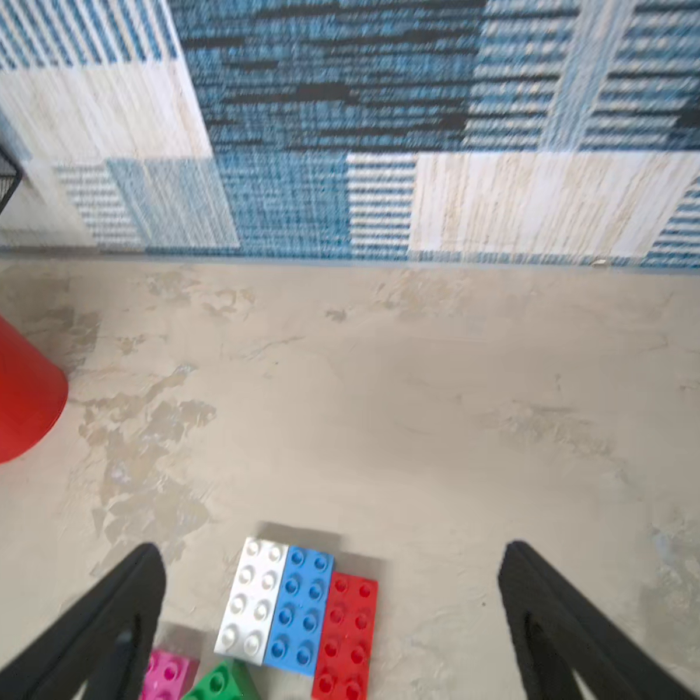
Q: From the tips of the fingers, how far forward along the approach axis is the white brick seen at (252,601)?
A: Around 100 mm to go.
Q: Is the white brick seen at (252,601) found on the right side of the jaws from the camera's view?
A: nope
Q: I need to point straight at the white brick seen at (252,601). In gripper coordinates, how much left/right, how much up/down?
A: Go 53 mm left and 169 mm down.
